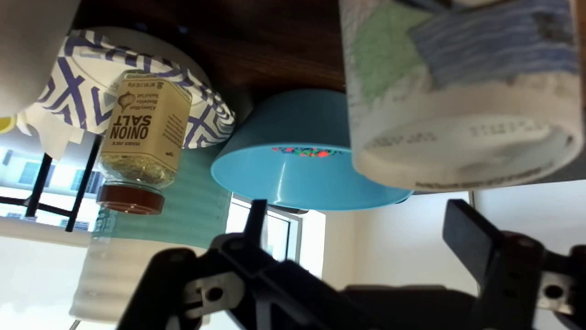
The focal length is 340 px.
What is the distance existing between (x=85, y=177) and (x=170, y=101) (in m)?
0.24

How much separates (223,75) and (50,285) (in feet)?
2.33

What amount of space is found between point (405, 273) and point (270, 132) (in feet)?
4.28

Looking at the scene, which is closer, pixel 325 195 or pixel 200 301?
pixel 200 301

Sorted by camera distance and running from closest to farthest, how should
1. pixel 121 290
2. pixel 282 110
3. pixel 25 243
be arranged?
pixel 282 110 < pixel 121 290 < pixel 25 243

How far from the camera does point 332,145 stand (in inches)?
8.33

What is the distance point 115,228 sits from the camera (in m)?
0.29

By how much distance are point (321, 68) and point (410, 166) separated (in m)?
0.15

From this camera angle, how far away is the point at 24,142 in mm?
447

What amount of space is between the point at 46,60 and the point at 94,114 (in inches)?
6.89

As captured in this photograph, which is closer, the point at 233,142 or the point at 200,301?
the point at 200,301

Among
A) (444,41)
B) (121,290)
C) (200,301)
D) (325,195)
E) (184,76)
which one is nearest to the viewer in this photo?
(444,41)

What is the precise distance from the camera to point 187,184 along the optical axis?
0.31 m

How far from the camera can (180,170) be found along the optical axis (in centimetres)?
30.9

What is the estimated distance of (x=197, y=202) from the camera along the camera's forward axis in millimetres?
314

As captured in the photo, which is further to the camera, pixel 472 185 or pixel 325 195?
pixel 325 195

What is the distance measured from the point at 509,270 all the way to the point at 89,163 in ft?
1.52

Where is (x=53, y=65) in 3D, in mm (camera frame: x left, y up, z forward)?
(97, 41, 135)

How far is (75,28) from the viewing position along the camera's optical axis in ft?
0.75

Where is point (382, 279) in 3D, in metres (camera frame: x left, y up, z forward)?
(-0.366, -0.470, 1.408)

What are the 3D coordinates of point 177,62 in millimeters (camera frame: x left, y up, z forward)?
(75, 67, 215)

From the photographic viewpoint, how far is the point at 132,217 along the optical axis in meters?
0.29

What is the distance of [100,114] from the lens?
11.36 inches
